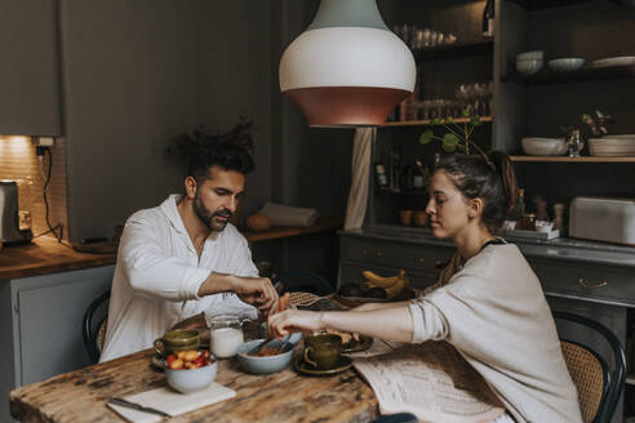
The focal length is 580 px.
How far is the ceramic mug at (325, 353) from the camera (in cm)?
161.1
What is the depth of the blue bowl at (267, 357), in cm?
156.9
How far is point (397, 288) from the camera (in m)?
2.365
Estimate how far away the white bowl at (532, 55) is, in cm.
318.6
